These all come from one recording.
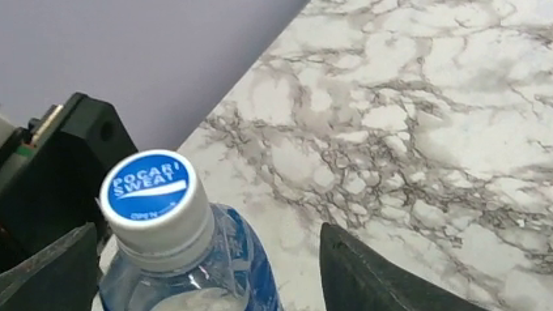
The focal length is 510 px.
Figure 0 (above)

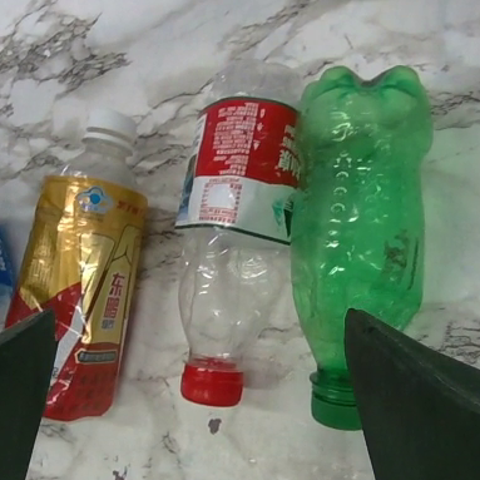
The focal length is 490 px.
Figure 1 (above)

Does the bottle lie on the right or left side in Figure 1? right
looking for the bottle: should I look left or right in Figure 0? left
